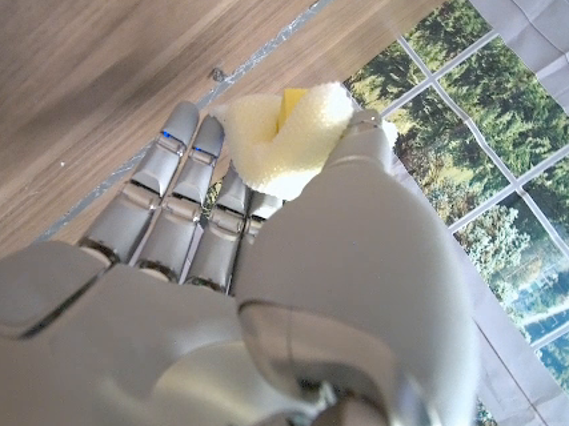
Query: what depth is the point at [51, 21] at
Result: 11.2 cm.
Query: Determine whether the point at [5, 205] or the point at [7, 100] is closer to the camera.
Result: The point at [7, 100].
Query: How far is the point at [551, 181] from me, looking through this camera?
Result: 49.2 cm.
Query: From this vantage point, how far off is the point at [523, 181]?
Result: 49.3 cm.
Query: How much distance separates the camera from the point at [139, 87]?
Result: 18.1 cm.
